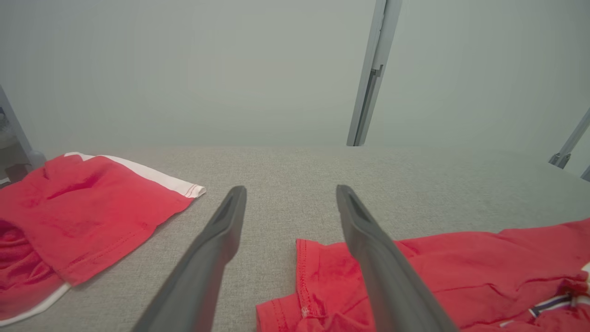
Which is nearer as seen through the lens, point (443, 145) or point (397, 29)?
point (397, 29)

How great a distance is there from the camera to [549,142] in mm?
927

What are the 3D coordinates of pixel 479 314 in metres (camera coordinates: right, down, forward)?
(0.138, 0.104, 0.163)

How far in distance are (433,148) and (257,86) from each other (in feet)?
1.558

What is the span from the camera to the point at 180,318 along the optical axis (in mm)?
51

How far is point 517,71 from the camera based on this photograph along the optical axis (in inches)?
28.89

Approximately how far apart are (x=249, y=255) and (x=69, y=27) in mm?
696

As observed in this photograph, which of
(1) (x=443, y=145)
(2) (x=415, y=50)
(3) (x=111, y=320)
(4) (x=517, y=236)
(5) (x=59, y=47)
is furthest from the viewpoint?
(1) (x=443, y=145)

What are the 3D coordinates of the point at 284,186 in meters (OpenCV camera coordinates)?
(-0.015, 0.014, 0.310)

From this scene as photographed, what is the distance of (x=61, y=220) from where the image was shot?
19.0cm

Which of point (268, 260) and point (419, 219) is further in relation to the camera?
point (419, 219)

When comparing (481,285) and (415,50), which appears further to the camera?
(415,50)

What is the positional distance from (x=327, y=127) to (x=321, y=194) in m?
0.487

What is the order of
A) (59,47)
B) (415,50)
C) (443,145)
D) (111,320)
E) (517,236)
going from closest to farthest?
(111,320), (517,236), (59,47), (415,50), (443,145)

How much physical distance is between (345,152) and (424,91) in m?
0.504

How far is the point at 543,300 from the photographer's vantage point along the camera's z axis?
6.86 inches

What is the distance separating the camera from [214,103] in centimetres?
64.2

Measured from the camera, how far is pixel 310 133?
2.444 ft

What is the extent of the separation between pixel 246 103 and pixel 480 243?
0.614m

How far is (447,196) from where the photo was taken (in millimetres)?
316

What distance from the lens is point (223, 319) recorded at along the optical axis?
0.167 meters

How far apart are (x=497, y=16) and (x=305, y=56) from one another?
591mm

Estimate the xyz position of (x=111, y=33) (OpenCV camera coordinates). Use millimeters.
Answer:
(-438, -340, 512)
